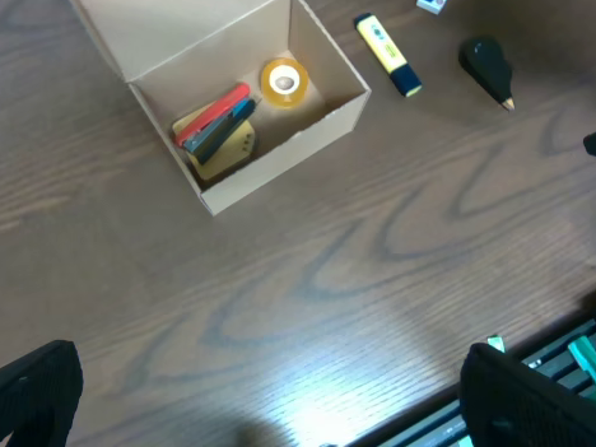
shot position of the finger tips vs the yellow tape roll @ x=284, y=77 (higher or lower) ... lower
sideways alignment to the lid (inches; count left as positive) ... 5
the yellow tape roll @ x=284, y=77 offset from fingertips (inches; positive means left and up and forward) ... (-1, 0, 17)
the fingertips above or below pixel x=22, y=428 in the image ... above
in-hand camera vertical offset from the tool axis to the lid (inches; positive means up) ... 3
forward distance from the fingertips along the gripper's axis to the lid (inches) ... 15
